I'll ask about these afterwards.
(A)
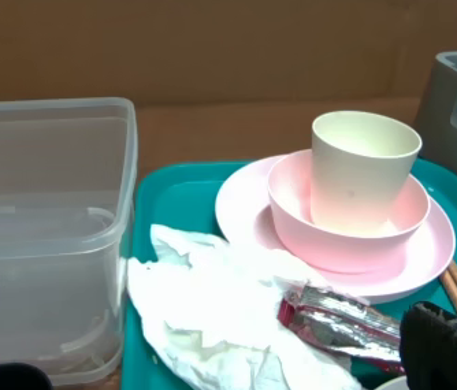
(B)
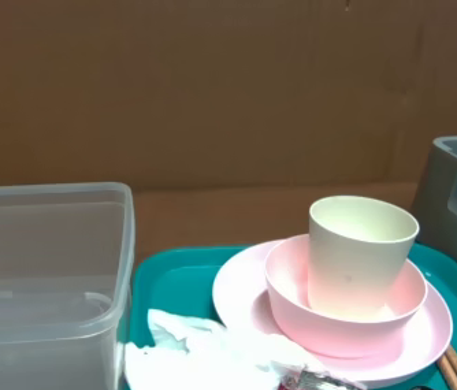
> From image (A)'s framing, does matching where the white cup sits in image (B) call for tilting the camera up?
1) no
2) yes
2
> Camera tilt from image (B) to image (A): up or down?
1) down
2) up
1
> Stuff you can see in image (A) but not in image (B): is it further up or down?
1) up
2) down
2
